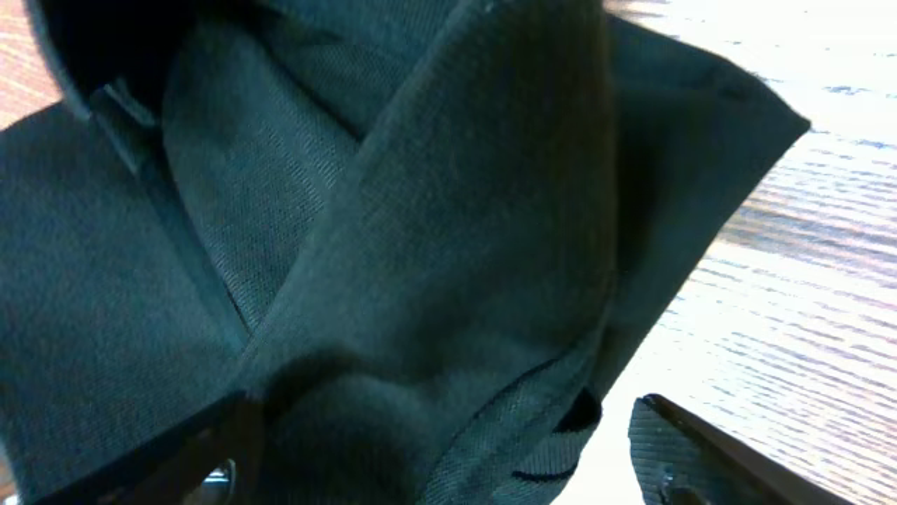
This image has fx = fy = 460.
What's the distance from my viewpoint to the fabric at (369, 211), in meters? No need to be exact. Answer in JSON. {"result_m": 0.08}
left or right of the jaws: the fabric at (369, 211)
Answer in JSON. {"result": "left"}
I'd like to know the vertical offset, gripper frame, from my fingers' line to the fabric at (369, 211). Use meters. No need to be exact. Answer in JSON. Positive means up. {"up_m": 0.04}
